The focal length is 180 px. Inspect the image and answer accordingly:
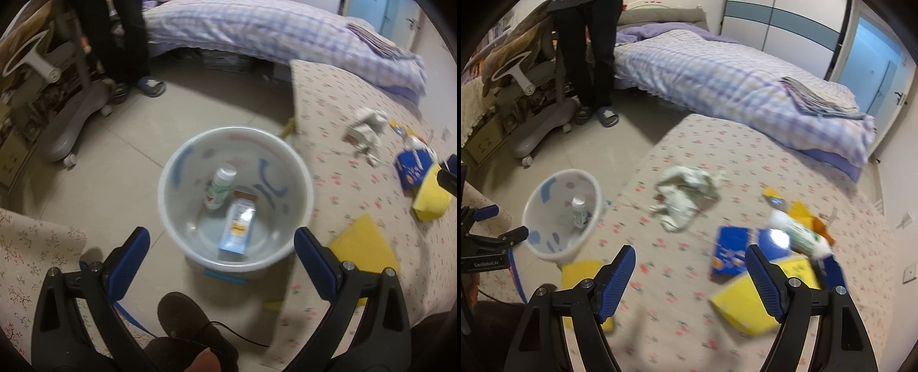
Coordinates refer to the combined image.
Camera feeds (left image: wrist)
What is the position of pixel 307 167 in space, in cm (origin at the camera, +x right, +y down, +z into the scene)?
(11.0, -1.6, 20.8)

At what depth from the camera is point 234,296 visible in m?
0.393

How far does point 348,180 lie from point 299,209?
0.080m

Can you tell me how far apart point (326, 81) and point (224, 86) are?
584 mm

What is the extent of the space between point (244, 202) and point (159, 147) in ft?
1.409

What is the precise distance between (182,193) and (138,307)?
41.4cm

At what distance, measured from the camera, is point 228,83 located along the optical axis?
2.559ft

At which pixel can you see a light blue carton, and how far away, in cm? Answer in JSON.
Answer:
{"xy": [239, 226], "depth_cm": 31.3}

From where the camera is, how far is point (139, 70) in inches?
28.13

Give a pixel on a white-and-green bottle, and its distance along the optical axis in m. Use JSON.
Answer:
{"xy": [220, 189], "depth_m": 0.309}

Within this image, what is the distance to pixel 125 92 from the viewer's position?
769 millimetres

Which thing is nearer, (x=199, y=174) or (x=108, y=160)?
(x=199, y=174)

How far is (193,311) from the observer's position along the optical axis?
33.5cm

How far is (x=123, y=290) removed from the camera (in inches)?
2.44

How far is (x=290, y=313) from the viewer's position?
0.137m

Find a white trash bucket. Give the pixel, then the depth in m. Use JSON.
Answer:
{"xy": [171, 183], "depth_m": 0.219}

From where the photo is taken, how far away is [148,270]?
0.427 meters

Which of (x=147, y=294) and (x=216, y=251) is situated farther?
(x=147, y=294)

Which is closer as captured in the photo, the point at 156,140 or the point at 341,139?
the point at 341,139

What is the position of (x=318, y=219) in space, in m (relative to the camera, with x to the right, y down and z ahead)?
(0.109, 0.044, 0.173)
